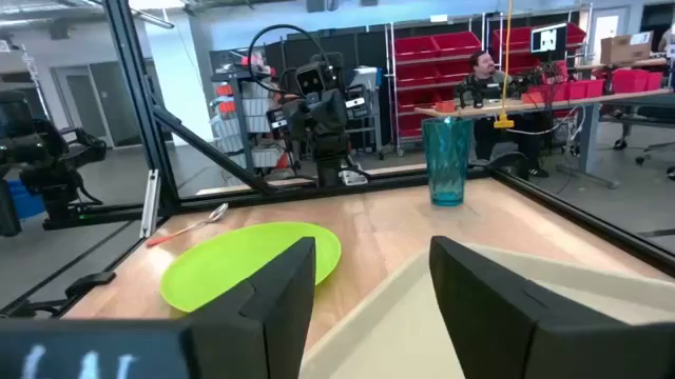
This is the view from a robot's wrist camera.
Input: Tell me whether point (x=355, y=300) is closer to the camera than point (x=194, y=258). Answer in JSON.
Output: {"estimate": true}
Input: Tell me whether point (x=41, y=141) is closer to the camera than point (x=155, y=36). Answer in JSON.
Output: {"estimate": true}
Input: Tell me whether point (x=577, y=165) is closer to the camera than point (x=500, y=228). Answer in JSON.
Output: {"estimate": false}
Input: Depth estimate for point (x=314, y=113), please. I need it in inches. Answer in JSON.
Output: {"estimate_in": 22.0}
